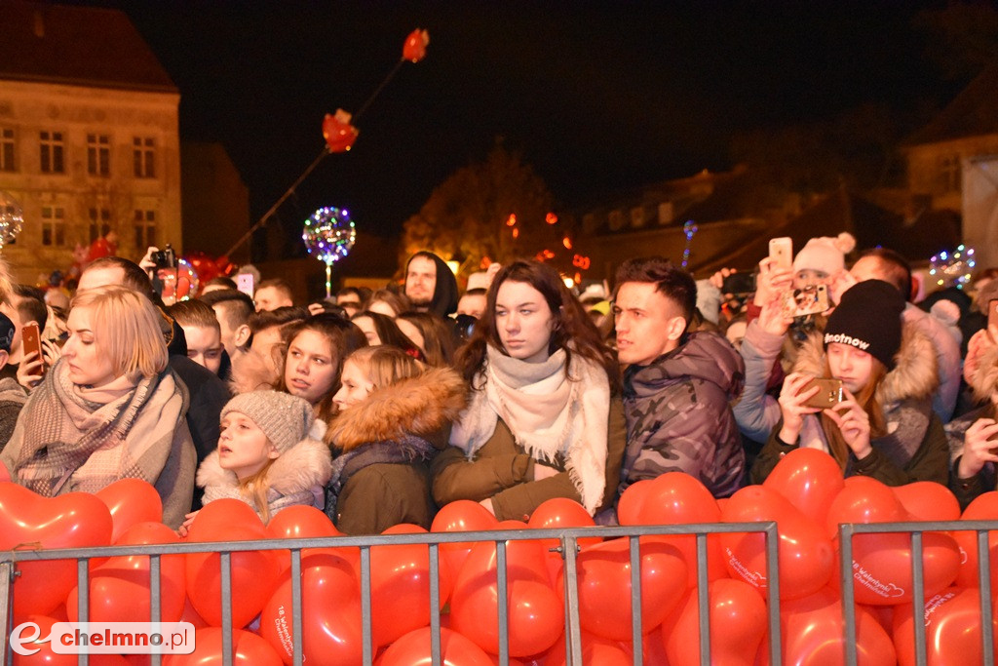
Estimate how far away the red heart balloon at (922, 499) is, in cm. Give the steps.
Edge pixels: (899, 500), (957, 500)
Actual span ≈ 19.2 cm
Span in pixels = 957 - 899 = 58 px
Focal length ≈ 1090 px
Distance = focal length · actual span / span in pixels = 1090 · 19.2 / 58 = 360.8 cm
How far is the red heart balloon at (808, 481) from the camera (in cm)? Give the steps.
Edge pixels: (779, 461), (833, 499)
Actual span ≈ 22.2 cm
Span in pixels = √((833 - 779)² + (499 - 461)²) = 66 px
Distance = focal length · actual span / span in pixels = 1090 · 22.2 / 66 = 366.6 cm
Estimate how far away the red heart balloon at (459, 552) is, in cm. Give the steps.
Edge pixels: (493, 516), (449, 568)
Actual span ≈ 21.9 cm
Span in pixels = √((493 - 449)² + (568 - 516)²) = 68 px
Distance = focal length · actual span / span in pixels = 1090 · 21.9 / 68 = 351.0 cm
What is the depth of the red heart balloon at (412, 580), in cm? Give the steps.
Edge pixels: (396, 525), (398, 638)
Actual span ≈ 33.8 cm
Span in pixels = √((398 - 396)² + (638 - 525)²) = 113 px
Distance = focal length · actual span / span in pixels = 1090 · 33.8 / 113 = 326.0 cm
